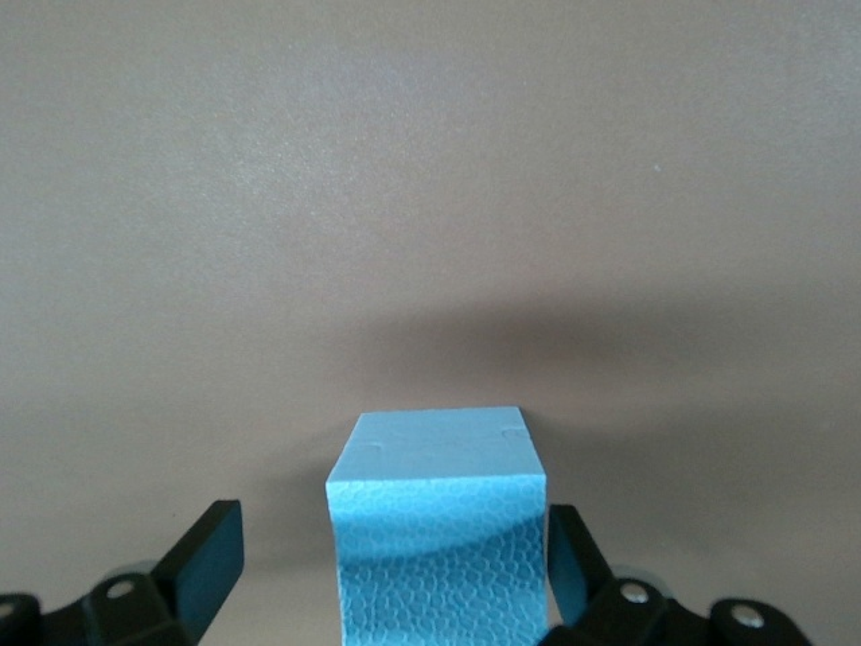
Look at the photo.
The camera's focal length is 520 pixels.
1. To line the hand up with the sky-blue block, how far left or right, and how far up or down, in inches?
0.5 to the right and 0.8 up
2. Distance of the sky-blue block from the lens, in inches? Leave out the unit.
5.2
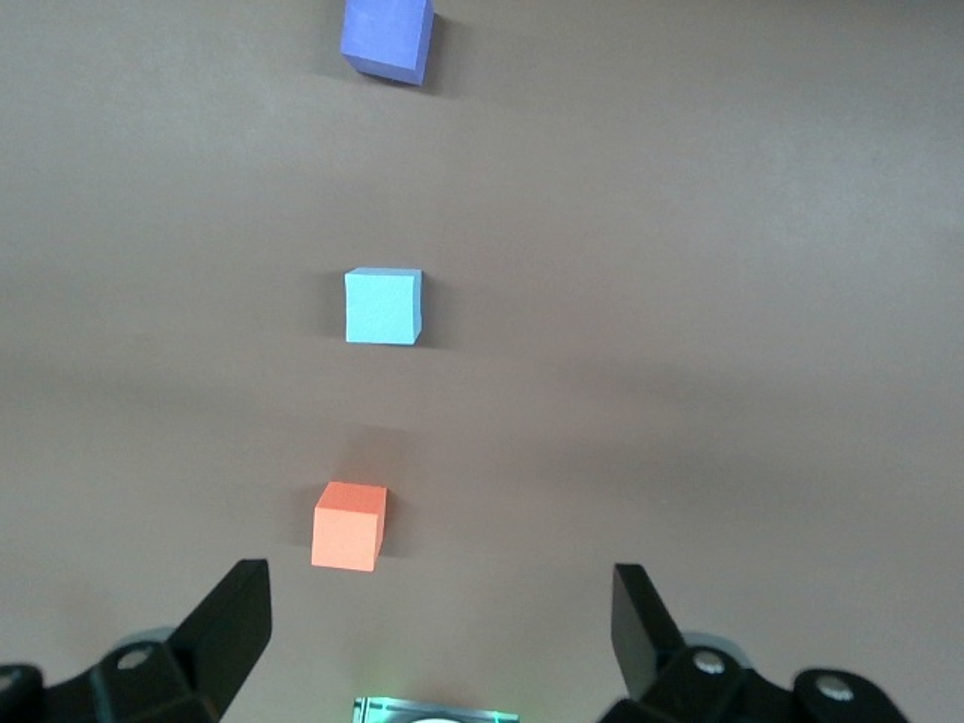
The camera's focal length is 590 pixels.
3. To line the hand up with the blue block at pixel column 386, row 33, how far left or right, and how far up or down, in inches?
2.5 to the left and 11.0 up
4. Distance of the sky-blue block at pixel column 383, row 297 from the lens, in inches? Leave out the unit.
19.4
